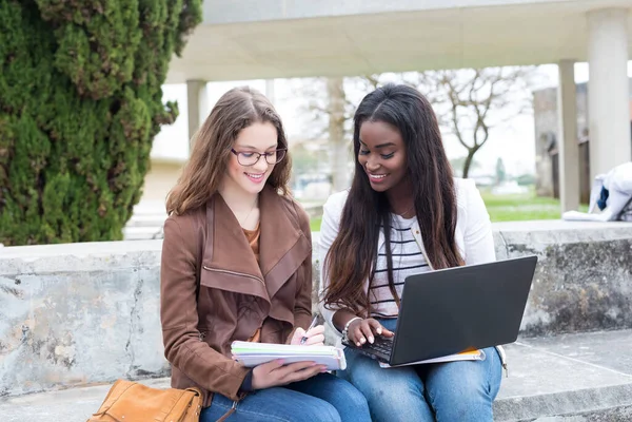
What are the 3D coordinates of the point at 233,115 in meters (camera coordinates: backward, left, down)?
(-2.25, 0.26, -0.30)

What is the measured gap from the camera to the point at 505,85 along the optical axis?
792 inches

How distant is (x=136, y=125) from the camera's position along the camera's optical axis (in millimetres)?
5988

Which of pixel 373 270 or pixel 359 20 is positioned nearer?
pixel 373 270

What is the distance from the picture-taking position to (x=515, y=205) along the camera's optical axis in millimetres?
18734

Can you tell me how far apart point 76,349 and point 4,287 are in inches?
15.2

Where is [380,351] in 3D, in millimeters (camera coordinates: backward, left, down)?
(-2166, -197, 427)

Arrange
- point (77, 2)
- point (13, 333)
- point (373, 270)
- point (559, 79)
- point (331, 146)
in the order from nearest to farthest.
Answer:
point (373, 270), point (13, 333), point (77, 2), point (559, 79), point (331, 146)

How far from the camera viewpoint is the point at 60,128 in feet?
19.3

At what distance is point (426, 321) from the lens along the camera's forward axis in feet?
6.68

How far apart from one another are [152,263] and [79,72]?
307 centimetres

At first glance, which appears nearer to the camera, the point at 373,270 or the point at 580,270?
the point at 373,270

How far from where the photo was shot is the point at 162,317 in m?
2.12

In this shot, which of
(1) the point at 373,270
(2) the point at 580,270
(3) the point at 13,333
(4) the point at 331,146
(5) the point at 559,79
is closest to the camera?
(1) the point at 373,270

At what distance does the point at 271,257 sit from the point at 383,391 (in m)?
0.55

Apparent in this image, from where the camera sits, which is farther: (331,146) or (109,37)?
(331,146)

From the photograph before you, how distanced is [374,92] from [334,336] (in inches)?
50.5

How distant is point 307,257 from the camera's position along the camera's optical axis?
7.88 ft

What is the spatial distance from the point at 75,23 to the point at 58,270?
327 cm

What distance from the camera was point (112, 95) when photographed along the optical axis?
6.00 metres

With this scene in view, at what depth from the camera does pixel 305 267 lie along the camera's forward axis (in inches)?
95.6

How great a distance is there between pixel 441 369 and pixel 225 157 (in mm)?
945

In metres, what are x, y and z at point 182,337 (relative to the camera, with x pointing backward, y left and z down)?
(-2.08, 0.39, 0.37)
